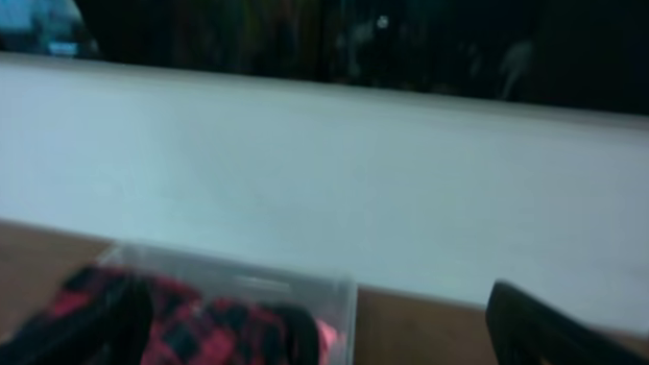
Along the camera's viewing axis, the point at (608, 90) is 0.547 m out.
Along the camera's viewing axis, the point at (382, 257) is 0.662 m out.
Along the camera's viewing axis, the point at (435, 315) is 0.638 m out.
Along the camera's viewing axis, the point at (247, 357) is 0.364 m out.
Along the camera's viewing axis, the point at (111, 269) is 0.431 m out.
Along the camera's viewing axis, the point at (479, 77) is 0.571 m out.
